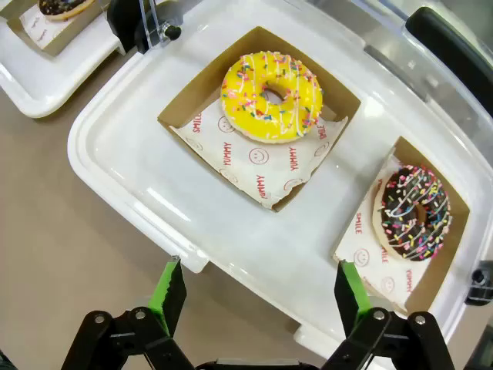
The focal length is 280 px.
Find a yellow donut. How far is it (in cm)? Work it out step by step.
Location: (267, 122)
Edges: (222, 83), (320, 111)
Size in pixels = √((320 − 222)² + (111 − 83)²) = 102 px
True size ≈ 9.1 cm
Distance from the camera = focal length × true size / size in pixels = 280 × 9.1 / 102 = 25.0 cm
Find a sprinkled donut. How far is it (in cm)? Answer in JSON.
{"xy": [411, 208], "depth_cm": 22.6}
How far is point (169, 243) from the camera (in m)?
0.217
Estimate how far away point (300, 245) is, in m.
0.248
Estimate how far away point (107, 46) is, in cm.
24.0
